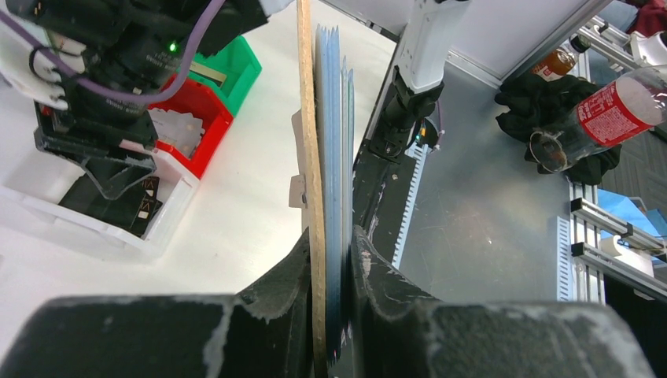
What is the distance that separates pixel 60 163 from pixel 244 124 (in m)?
0.256

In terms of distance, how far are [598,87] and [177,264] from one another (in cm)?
95.1

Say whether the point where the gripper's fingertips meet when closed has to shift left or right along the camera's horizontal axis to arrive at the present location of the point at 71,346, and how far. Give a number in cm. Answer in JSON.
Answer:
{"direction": "left", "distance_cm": 2.3}

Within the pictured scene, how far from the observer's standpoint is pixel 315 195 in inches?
3.60

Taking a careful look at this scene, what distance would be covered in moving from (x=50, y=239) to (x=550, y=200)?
907mm

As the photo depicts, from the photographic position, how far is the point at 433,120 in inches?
28.95

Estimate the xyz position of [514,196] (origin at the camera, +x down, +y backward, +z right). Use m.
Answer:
(0.014, -0.729, 0.377)

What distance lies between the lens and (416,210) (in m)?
0.628

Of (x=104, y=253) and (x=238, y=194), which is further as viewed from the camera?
(x=238, y=194)

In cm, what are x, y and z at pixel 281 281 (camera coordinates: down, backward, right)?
(2.4, -8.8, -1.5)

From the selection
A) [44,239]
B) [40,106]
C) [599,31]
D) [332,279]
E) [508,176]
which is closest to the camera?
[332,279]

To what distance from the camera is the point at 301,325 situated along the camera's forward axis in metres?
0.068

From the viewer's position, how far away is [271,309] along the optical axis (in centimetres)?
6.7

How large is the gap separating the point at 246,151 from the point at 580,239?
28.61 inches

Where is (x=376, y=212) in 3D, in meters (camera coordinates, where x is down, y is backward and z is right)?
(0.039, -0.597, 0.065)

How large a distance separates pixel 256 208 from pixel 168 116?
0.642 ft

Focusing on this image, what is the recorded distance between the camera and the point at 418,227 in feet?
2.015

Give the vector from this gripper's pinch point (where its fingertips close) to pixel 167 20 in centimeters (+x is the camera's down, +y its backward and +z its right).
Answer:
(-14.8, -10.8, -12.9)

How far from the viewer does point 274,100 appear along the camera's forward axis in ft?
2.020

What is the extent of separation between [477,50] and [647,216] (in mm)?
1883

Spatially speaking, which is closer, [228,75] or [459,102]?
[228,75]

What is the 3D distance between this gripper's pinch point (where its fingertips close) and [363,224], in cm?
43.3

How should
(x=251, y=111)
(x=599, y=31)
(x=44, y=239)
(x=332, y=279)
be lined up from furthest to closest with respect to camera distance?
(x=599, y=31), (x=251, y=111), (x=44, y=239), (x=332, y=279)

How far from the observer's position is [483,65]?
85.3 centimetres

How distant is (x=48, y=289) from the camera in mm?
404

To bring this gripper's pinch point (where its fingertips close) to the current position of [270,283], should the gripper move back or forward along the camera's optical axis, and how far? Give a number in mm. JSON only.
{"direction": "back", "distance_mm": 63}
